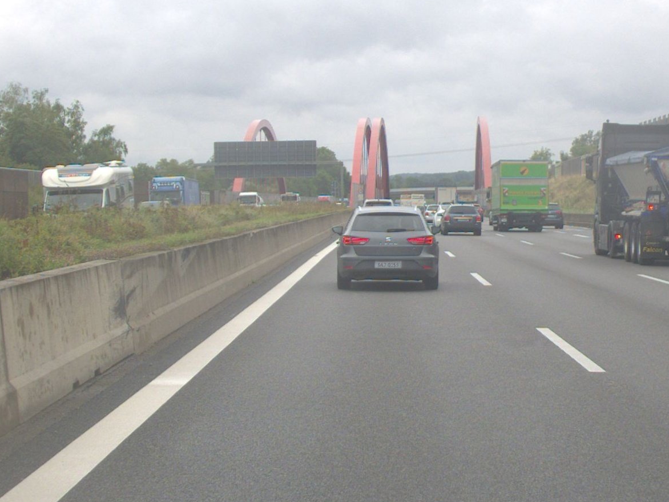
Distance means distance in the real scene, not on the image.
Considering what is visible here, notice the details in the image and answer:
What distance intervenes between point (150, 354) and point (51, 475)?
803 centimetres

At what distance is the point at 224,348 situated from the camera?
19.9 metres

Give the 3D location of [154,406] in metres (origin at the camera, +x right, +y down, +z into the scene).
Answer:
(-1.31, 1.13, 14.33)

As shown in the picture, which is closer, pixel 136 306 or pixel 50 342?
pixel 50 342

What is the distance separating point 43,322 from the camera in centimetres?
1370

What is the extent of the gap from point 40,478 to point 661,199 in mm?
42296

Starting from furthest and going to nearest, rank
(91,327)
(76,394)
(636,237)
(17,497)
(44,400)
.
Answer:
(636,237), (91,327), (76,394), (44,400), (17,497)

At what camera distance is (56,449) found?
11.9 meters

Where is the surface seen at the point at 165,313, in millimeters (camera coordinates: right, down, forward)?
(-1774, 658, 20653)

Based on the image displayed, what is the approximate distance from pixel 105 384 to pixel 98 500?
5.94 m

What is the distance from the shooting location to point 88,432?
42.2ft

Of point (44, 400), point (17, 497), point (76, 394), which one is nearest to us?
point (17, 497)

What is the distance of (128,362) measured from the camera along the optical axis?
56.8 feet

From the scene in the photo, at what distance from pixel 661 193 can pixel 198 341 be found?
106ft

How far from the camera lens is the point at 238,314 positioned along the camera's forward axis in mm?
25546

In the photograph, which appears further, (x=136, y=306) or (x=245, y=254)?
(x=245, y=254)

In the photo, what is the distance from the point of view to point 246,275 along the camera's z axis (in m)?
31.5

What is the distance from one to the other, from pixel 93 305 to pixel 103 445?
4108 mm

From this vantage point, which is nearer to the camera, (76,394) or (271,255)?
(76,394)

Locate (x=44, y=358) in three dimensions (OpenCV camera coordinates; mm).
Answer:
(-2008, 738, 13628)

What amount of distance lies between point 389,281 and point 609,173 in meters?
28.0

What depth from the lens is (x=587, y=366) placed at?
18087mm

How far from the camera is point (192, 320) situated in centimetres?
2251
